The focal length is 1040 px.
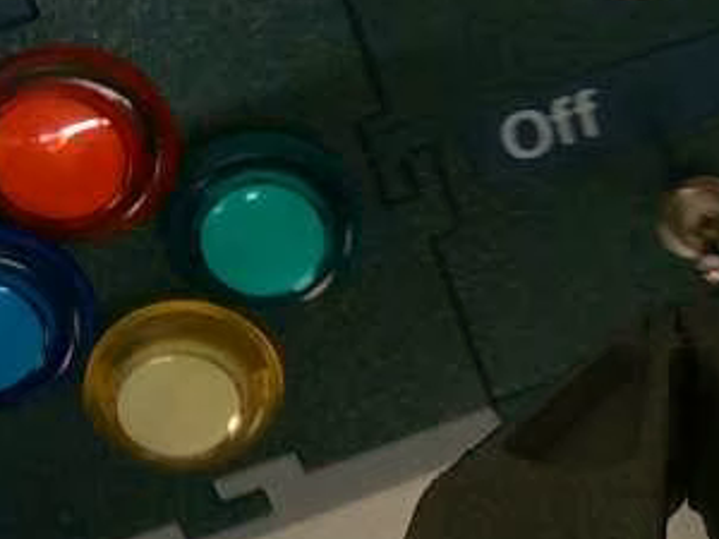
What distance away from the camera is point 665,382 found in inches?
4.14

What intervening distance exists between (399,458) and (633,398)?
0.373ft

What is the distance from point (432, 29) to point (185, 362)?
0.234ft

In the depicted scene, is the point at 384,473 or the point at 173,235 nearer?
the point at 173,235

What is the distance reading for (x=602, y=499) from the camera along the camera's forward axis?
0.082 meters

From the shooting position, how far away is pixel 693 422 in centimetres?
12.1

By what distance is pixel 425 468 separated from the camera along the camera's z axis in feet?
0.695

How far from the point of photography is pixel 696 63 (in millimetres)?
181

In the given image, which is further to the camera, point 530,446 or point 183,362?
point 183,362

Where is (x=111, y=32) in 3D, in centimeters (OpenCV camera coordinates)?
(-3.9, -3.8, 17.7)

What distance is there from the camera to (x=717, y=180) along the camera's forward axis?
0.189 metres

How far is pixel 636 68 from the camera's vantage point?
181mm

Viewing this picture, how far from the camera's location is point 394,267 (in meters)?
0.195

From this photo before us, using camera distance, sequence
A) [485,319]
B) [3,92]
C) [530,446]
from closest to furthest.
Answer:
1. [530,446]
2. [3,92]
3. [485,319]

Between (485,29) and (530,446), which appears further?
(485,29)

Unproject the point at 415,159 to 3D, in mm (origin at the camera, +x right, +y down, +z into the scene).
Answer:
(10, -20, 187)

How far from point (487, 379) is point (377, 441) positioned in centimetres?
2.4

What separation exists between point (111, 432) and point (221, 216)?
45 millimetres

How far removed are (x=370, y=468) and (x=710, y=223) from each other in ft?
0.266

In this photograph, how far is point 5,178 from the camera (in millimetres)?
177

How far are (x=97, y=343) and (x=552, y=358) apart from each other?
0.082 m

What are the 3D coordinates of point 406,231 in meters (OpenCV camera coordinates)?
(0.009, -0.007, 0.192)

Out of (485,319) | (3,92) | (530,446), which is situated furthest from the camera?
(485,319)
